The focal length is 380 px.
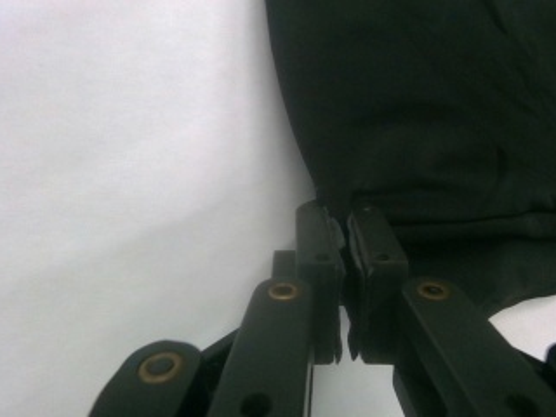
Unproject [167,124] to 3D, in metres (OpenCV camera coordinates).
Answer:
(-0.036, -0.027, 0.124)

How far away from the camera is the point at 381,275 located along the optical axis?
0.076 m

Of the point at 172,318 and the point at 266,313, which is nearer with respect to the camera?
the point at 266,313

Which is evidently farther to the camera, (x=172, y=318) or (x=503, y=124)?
(x=503, y=124)

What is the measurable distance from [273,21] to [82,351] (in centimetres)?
12.2

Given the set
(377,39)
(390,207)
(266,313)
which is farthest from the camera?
(377,39)

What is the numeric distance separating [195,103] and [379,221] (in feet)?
0.246

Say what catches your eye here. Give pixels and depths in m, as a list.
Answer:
- cloth (466, 112): 0.170 m

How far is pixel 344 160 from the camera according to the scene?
0.122 m

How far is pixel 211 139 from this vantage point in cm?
12.7

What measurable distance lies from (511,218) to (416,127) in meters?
0.061

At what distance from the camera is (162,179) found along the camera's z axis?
0.386 ft

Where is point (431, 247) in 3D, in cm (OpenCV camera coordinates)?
(5.6, 1.4, 13.3)

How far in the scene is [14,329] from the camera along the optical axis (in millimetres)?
95

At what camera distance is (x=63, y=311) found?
9.9cm

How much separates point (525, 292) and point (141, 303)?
0.477 ft

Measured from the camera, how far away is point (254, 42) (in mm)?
142

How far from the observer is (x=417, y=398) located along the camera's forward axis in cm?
6.7
